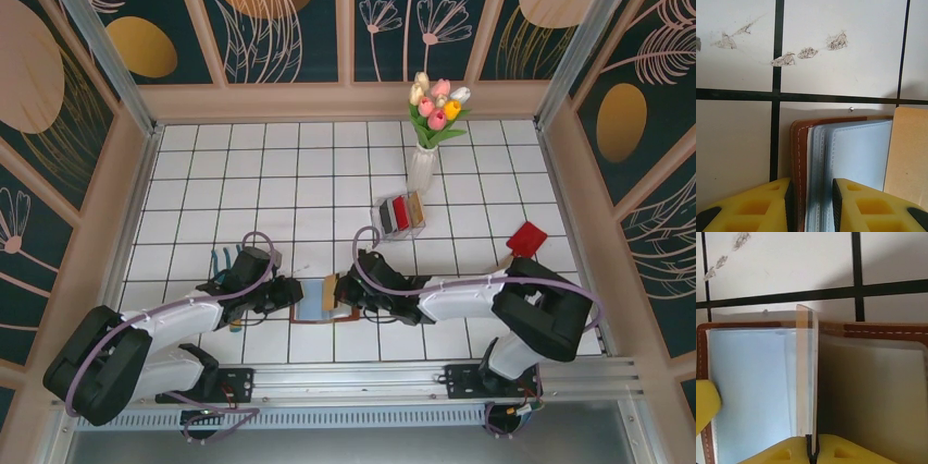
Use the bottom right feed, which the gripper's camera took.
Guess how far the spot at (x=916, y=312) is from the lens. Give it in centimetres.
10.7 centimetres or so.
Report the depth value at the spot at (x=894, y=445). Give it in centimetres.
Roughly 9.6 centimetres.
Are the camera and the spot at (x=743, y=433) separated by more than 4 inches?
Yes
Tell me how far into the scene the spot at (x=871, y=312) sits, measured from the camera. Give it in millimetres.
Roughly 118 millimetres from the viewpoint.
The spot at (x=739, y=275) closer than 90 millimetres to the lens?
No
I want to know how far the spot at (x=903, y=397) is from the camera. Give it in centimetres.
Roughly 9.2 centimetres from the viewpoint.
